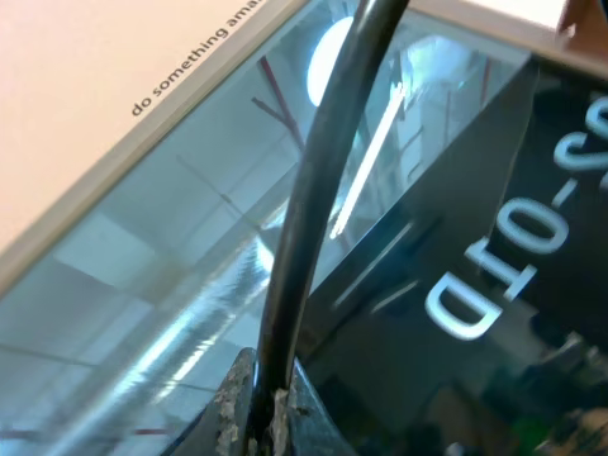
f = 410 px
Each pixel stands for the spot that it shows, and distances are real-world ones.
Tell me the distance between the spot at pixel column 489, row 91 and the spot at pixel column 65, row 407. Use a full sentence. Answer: The direct distance between the spot at pixel column 489, row 91 and the spot at pixel column 65, row 407 works out to 41.3 inches.
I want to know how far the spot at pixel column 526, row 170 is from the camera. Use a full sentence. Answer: The spot at pixel column 526, row 170 has a depth from the camera of 25.2 inches.
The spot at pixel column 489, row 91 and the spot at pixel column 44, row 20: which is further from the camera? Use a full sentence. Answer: Looking at the spot at pixel column 489, row 91 and the spot at pixel column 44, row 20, the one further back is the spot at pixel column 44, row 20.
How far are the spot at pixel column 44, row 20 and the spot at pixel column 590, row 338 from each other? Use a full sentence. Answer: Going straight from the spot at pixel column 44, row 20 to the spot at pixel column 590, row 338 covers 49.2 inches.
